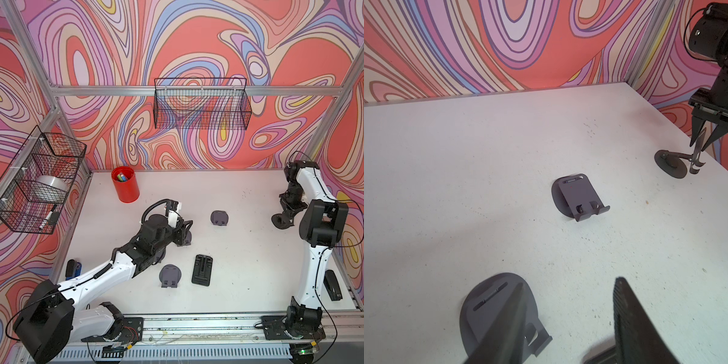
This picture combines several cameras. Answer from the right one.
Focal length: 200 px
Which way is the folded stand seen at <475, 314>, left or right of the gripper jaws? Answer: Pretty sure it's left.
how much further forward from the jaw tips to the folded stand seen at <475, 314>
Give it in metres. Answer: 0.069 m ahead.
